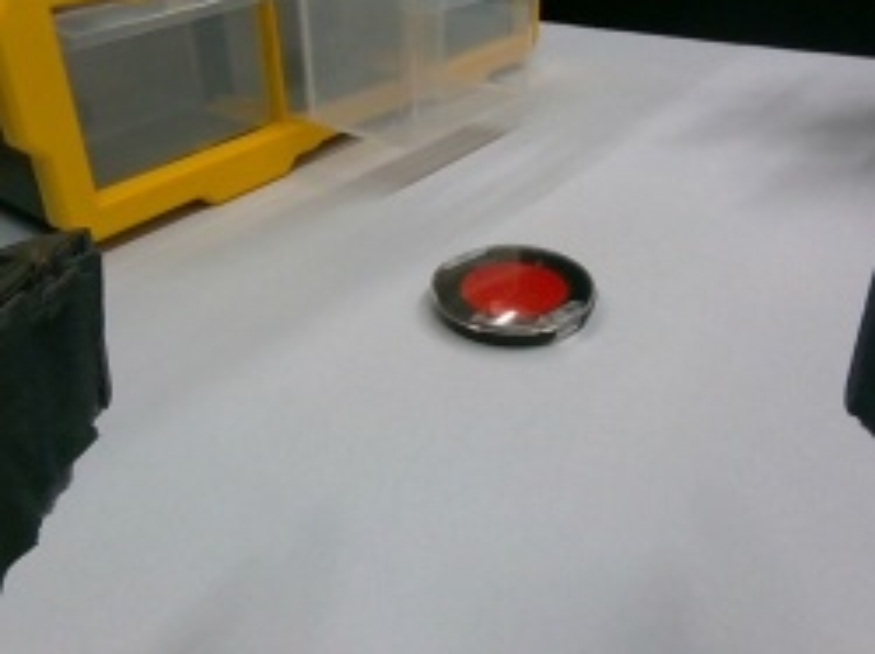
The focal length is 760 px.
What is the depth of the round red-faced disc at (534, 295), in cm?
27.9
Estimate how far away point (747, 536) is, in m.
0.192
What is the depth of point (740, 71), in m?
0.553
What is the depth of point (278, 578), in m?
0.187
